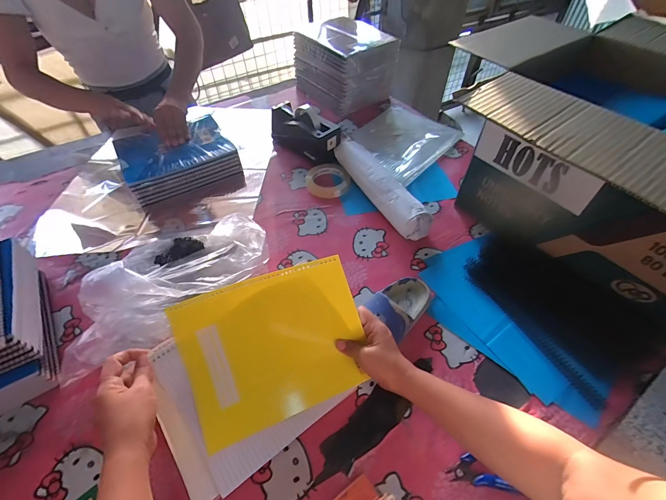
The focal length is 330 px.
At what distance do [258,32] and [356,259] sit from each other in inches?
58.37

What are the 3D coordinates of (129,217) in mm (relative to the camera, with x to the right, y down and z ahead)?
(-477, -76, 772)

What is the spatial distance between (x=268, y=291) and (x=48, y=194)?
709 mm

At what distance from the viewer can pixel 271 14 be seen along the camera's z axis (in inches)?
62.86

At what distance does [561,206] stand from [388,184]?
31.1 centimetres

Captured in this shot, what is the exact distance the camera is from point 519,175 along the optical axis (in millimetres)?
591

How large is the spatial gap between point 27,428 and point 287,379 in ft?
1.229

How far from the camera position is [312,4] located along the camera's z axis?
1681mm

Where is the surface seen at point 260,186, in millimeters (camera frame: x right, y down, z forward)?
(-179, -158, 813)

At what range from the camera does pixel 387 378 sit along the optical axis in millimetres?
435

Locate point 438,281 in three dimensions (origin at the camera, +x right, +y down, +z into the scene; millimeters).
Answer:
(199, 60, 624)

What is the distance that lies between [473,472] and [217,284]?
43.3 centimetres

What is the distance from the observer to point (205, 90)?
1664mm

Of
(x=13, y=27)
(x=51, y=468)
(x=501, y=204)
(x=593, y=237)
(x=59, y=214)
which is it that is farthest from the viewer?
(x=13, y=27)

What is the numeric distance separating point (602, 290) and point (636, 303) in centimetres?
4.7

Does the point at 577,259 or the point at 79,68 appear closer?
the point at 577,259

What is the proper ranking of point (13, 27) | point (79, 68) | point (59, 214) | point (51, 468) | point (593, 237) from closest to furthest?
point (51, 468) → point (593, 237) → point (59, 214) → point (13, 27) → point (79, 68)

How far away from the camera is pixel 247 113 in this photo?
3.065ft

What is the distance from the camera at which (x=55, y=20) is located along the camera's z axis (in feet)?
2.785

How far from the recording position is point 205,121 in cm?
89.7

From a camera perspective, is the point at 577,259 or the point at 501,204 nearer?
the point at 577,259

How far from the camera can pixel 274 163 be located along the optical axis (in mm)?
883

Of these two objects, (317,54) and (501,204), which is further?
(317,54)
